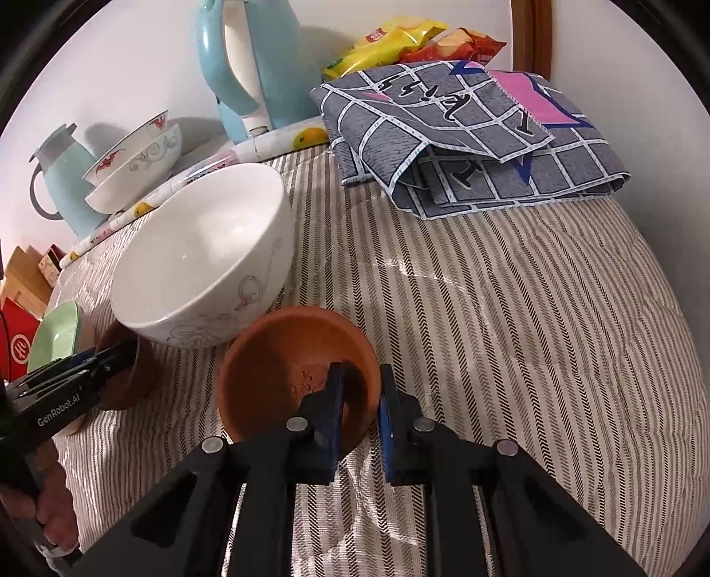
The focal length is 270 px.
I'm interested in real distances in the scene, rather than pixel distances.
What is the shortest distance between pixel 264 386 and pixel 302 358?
0.024 metres

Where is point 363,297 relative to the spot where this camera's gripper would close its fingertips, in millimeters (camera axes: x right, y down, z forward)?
(0, -40, 22)

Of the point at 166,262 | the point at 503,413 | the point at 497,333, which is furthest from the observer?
the point at 166,262

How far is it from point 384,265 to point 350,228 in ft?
0.133

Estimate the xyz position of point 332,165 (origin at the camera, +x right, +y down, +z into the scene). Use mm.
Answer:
(-26, -127, 230)

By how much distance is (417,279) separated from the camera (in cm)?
15.3

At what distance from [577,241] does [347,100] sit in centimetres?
20.1

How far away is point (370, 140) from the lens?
0.149 m

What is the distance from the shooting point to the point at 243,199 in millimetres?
157

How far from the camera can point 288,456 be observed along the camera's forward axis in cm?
6.4

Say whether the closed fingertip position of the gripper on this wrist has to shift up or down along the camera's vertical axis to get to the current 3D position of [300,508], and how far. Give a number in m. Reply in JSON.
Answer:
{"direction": "down", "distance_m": 0.059}

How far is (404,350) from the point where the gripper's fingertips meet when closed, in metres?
0.025

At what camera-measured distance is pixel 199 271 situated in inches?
6.62

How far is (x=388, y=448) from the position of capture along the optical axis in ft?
0.244

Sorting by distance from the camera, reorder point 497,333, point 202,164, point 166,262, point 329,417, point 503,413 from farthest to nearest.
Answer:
point 202,164
point 166,262
point 497,333
point 503,413
point 329,417

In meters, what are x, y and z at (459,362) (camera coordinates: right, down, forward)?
(0.048, 0.029, 0.125)

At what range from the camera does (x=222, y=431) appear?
123 mm

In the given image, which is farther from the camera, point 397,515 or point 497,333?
point 497,333

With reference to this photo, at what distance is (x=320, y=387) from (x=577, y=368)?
13.8 cm

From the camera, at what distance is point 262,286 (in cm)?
11.5

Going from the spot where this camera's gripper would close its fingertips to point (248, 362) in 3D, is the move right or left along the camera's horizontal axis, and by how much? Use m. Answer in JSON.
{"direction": "left", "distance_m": 0.053}

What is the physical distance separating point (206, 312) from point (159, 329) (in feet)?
0.080

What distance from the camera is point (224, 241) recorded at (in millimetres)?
170

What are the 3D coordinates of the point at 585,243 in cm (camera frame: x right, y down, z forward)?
(16.5, -4.4, 14.7)

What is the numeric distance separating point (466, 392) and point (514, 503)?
7.5 cm

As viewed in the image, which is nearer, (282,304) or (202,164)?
(282,304)
